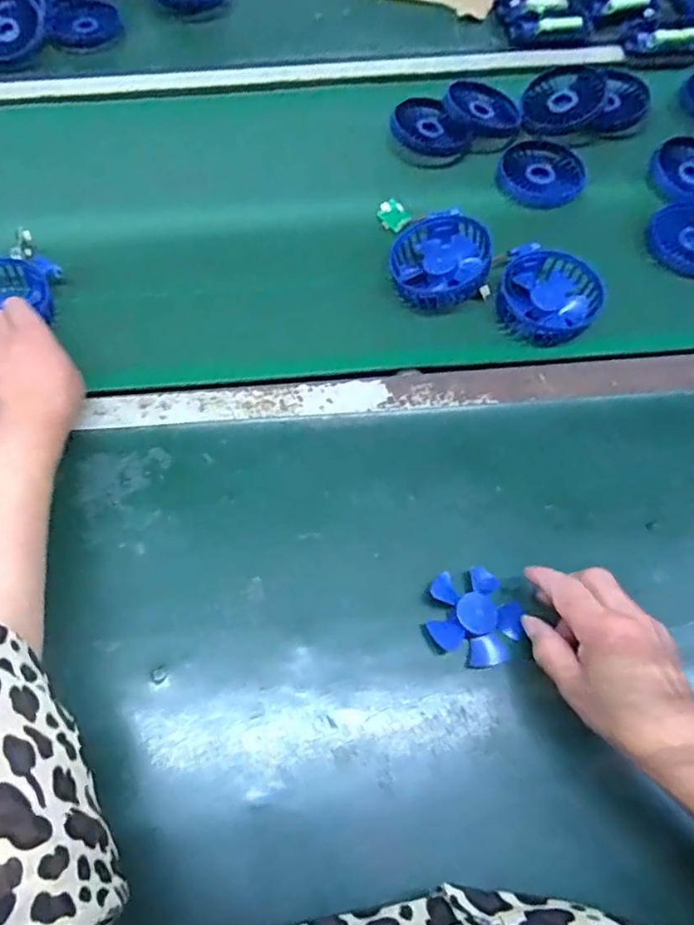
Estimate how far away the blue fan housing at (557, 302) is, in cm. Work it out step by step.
Endpoints: (495, 295), (605, 295)
Physical size ≈ 10.1 cm
Apparent size = 605 - 495 = 110 px
Focal length ≈ 610 px
Depth = focal length * physical size / apparent size = 610 * 10.1 / 110 = 56.0 cm
